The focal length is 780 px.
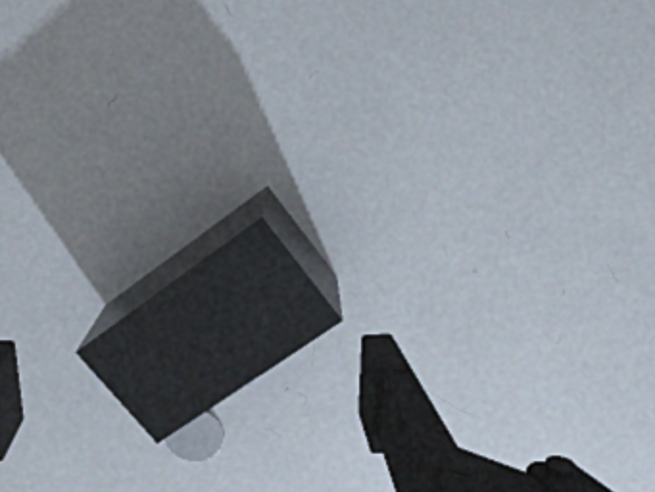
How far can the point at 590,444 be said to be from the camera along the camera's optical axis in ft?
0.909

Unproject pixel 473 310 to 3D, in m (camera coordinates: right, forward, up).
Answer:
(0.047, 0.261, -0.021)

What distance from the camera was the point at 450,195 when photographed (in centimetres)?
24.9

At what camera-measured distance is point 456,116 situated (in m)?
0.242

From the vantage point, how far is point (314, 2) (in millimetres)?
230

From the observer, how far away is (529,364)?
0.877 ft

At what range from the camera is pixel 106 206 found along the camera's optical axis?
0.246 meters

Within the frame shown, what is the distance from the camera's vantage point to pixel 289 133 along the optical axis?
0.241 meters

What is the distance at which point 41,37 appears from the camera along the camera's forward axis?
0.753 ft
